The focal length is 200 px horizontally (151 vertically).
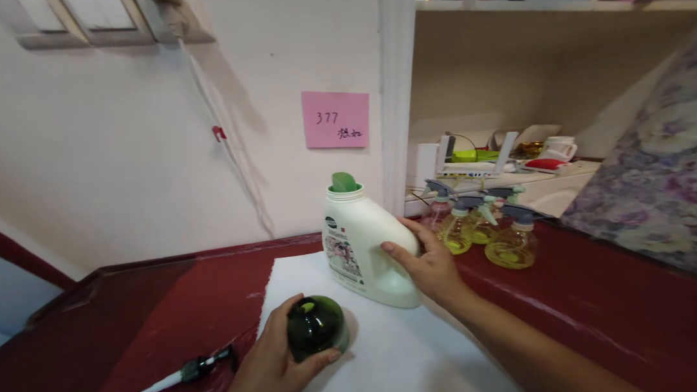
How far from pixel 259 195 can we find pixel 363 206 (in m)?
0.310

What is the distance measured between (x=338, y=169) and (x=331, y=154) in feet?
0.157

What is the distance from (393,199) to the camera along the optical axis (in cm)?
57.4

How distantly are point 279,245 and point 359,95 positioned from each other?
1.685 ft

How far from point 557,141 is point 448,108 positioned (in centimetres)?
43.3

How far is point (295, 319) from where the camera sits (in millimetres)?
249

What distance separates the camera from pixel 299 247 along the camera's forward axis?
1.750 feet

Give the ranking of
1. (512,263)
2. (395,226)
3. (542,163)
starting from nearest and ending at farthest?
(395,226), (512,263), (542,163)

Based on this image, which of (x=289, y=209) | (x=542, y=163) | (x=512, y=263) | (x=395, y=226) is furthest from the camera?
(x=542, y=163)

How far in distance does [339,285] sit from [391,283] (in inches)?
5.06

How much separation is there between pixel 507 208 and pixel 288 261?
19.13 inches

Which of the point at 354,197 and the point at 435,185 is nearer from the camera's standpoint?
the point at 354,197

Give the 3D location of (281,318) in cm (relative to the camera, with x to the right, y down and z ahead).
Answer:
(-8.4, 20.4, 24.6)

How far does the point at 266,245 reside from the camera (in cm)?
55.6

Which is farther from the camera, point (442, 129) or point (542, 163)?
point (442, 129)

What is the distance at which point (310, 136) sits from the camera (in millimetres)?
441

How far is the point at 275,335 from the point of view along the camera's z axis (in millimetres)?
231

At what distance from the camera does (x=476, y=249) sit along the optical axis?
0.459 metres

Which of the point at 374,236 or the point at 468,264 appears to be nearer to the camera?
the point at 374,236

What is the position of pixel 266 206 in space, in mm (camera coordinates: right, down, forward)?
(-210, 34, 511)

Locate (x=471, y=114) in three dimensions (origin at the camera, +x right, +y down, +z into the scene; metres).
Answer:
(0.545, -0.475, 0.934)

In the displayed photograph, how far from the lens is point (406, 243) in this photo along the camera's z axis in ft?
0.919

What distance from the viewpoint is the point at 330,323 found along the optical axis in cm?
25.7
